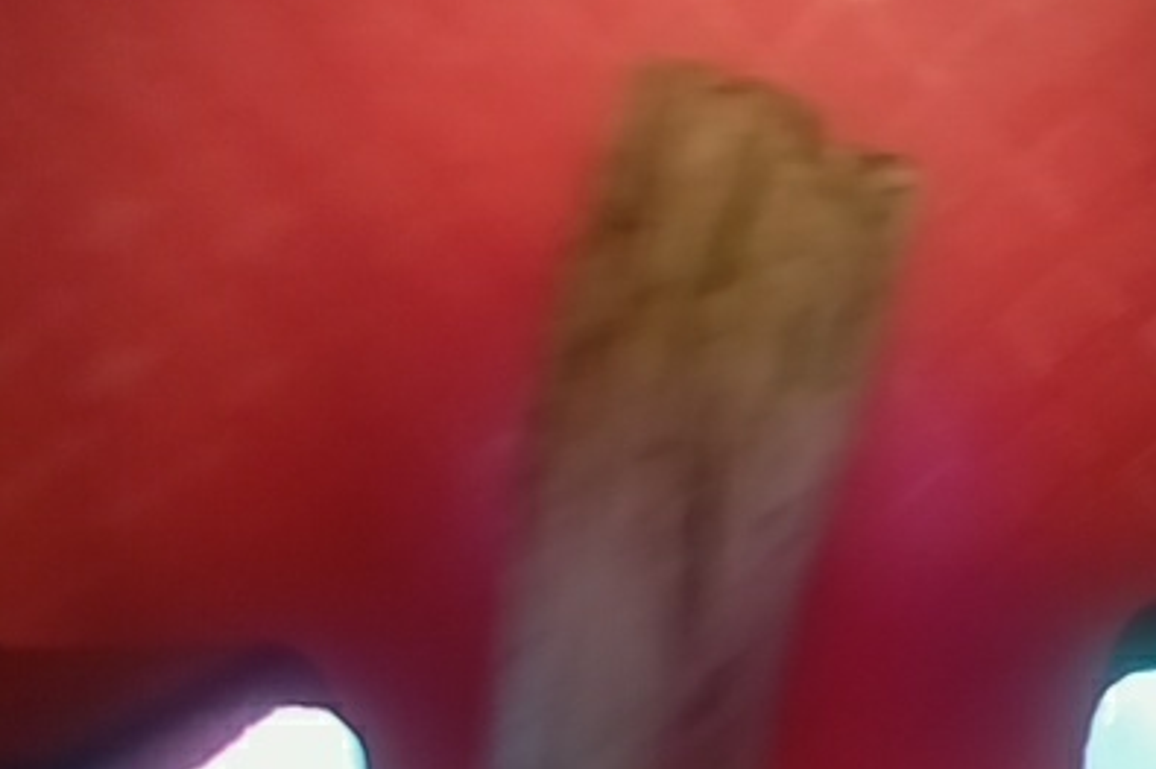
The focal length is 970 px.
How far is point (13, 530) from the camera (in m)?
0.074
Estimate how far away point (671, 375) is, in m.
0.071
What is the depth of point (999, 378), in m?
0.072
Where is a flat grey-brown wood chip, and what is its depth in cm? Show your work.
Pixel: (686, 501)
Edge pixels: (525, 453), (814, 539)
Size in pixels = √((814 - 525)² + (539 - 453)²) = 302 px
Actual size ≈ 2.3 cm
Depth = focal length · actual size / size in pixels = 970 · 2.3 / 302 = 7.4 cm
